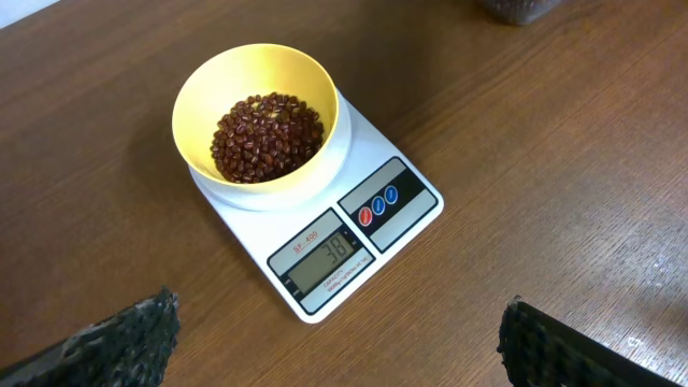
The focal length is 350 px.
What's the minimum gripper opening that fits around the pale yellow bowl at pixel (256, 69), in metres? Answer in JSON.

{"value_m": 0.117}

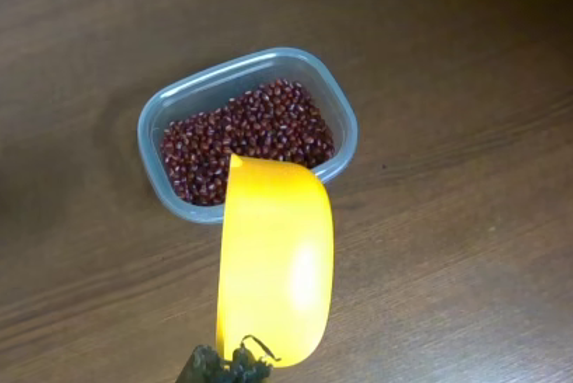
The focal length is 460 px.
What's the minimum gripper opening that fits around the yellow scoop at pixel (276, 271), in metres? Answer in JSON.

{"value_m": 0.026}

